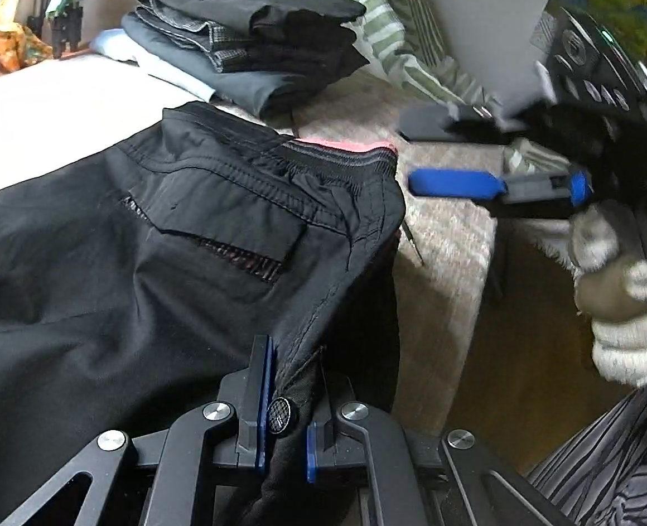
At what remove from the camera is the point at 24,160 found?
0.568 feet

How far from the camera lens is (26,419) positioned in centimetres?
8.8

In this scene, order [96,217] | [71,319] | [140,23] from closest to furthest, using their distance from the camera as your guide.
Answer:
[71,319], [96,217], [140,23]

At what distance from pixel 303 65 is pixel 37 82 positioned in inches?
12.10

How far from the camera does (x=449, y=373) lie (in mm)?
208

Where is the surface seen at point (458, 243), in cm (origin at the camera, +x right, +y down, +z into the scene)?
(12.4, -1.7, 29.8)

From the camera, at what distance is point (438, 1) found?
3.561 ft

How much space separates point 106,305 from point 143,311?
2.1cm

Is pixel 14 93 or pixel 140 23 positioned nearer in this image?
pixel 14 93

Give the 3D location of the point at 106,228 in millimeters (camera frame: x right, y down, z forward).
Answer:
(-117, -18, 158)

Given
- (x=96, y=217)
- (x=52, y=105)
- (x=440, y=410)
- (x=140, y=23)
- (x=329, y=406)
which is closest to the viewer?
(x=329, y=406)

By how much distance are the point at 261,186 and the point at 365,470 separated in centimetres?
15.7

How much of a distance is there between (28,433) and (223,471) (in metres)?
0.10

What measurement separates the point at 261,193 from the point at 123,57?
0.32 meters

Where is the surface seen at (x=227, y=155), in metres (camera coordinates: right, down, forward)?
(-0.057, -0.066, 0.195)

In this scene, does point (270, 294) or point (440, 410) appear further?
point (440, 410)

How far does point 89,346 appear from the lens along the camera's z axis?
12.0cm

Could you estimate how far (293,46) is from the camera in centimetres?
30.6

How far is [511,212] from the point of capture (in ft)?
0.48

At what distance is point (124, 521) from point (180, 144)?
215 millimetres

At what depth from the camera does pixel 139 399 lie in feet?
0.37

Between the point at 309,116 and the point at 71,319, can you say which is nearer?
the point at 71,319

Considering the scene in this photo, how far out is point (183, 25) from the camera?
0.29 m
